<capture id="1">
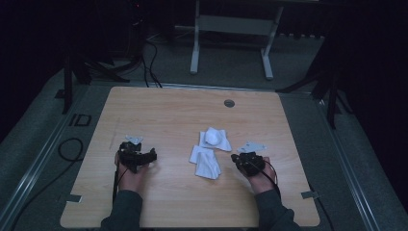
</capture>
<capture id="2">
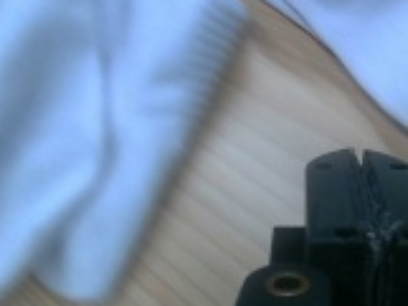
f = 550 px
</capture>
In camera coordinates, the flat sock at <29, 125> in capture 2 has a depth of 17 centimetres.
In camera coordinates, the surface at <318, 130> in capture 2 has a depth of 16 centimetres.
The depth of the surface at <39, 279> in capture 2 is 15 centimetres.
